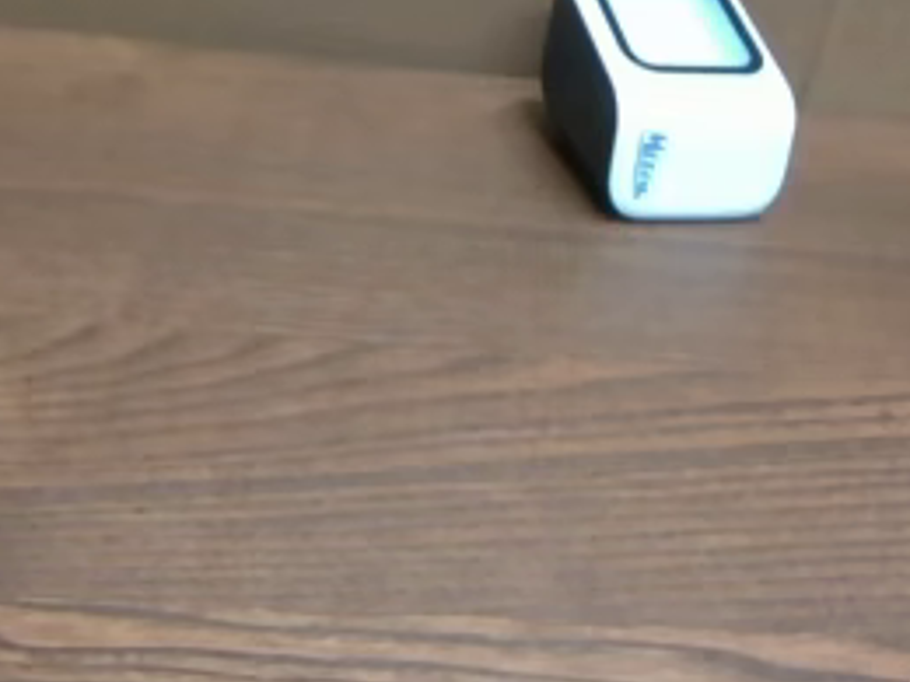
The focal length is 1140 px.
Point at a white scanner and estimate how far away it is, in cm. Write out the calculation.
Pixel: (670, 85)
Opposite edges: (540, 85), (789, 85)
Apparent span = 789 - 540 = 249 px
True span ≈ 11.8 cm
Depth = focal length * true span / apparent span = 1140 * 11.8 / 249 = 54.0 cm
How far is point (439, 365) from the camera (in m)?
0.403
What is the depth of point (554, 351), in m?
0.419
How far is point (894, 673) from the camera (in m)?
0.312
